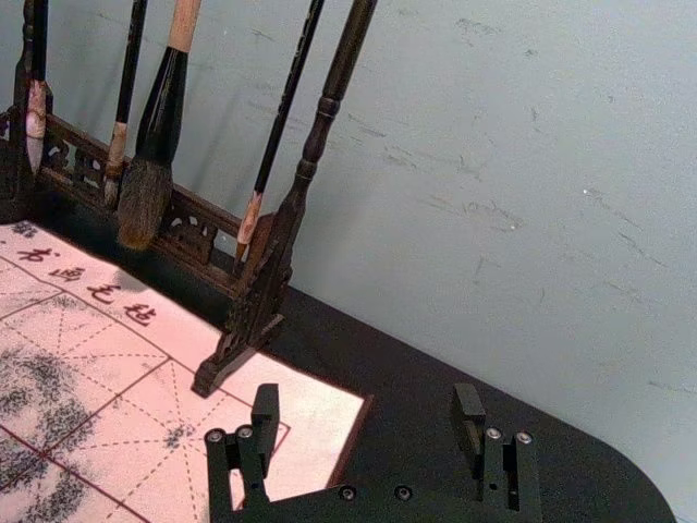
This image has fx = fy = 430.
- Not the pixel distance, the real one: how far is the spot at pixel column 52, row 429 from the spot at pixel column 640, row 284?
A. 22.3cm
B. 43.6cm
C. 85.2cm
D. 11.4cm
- B.
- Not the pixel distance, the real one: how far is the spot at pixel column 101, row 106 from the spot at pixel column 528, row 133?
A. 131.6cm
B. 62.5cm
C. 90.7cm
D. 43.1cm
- D.
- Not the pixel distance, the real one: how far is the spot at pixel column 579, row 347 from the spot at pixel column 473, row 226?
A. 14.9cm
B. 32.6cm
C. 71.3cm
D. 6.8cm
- A.
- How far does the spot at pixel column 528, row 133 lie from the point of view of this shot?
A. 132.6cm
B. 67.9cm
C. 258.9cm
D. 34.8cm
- D.
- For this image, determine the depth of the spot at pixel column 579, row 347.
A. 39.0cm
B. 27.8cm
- A.
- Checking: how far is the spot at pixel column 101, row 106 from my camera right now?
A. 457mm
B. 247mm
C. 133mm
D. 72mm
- A.
